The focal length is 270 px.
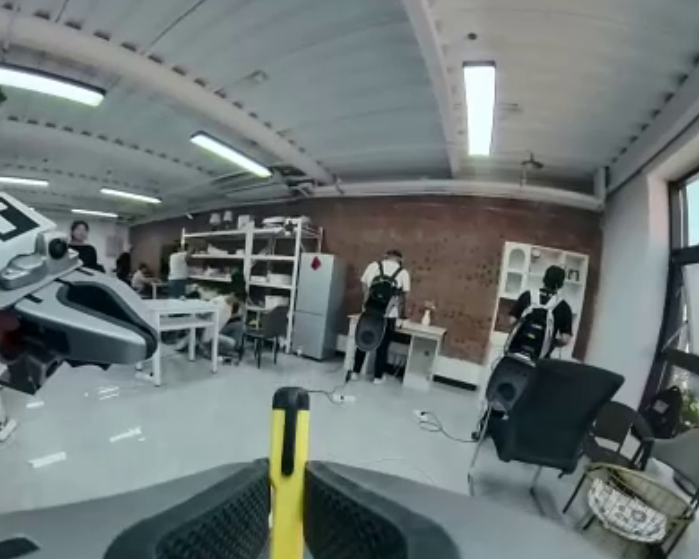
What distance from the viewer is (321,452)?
175.7 centimetres

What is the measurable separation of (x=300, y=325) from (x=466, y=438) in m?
2.792

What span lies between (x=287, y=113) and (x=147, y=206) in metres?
5.151

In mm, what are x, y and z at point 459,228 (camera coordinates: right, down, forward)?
(1604, -757, 4009)

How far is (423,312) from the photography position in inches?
161.98

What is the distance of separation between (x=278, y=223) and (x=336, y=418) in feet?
10.635

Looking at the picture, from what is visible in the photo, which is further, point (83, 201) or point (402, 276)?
point (83, 201)

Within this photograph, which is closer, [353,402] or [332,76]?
[332,76]

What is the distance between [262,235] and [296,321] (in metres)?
1.689

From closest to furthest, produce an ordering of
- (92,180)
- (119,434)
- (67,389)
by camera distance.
(119,434) < (67,389) < (92,180)

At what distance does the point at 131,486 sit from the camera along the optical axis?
0.931m

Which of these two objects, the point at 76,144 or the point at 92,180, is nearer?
the point at 76,144

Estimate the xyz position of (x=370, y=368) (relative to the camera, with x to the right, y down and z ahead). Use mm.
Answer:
(309, 1195, 3614)

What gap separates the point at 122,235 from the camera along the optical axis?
575.6 cm

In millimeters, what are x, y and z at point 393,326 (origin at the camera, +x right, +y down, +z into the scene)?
(585, 609, 3573)

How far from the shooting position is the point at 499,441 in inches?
55.22

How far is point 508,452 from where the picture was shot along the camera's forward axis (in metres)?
1.251

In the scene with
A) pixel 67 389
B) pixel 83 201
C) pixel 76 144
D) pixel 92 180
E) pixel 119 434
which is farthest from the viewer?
pixel 83 201

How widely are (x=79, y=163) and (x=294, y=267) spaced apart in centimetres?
450.6

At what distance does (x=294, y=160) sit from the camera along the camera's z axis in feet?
12.734

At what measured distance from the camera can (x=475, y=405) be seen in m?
3.140

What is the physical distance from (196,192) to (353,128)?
155.08 inches

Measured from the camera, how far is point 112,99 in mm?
2097
